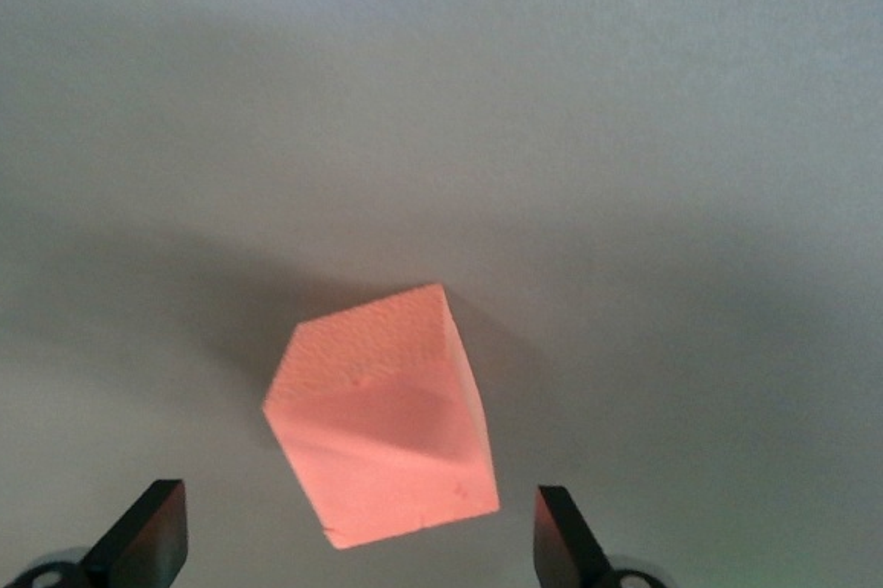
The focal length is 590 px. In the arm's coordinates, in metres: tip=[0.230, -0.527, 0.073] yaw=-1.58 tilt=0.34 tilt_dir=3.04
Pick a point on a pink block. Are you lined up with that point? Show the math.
Pink block: pixel (375, 414)
Where the gripper would land: (368, 454)
Offset right in the image ≈ 0.003 m
Offset up in the image ≈ 0.015 m
Image right, in the arm's axes = (cos(yaw), sin(yaw)) = (cos(-1.58), sin(-1.58)) = (-0.009, -1.000)
Image up, in the arm's axes = (-sin(yaw), cos(yaw)) = (1.000, -0.009)
Move = offset right × image right + offset up × image up = 0.003 × (-0.009, -1.000) + 0.015 × (1.000, -0.009) = (0.015, -0.003) m
Goal = tip + move = (0.230, -0.527) + (0.015, -0.003) = (0.245, -0.530) m
Distance to move = √(0.015² + (-0.003)²) = 0.015 m
Lined up (within 0.02 m)? 0.015 < 0.02, so yes
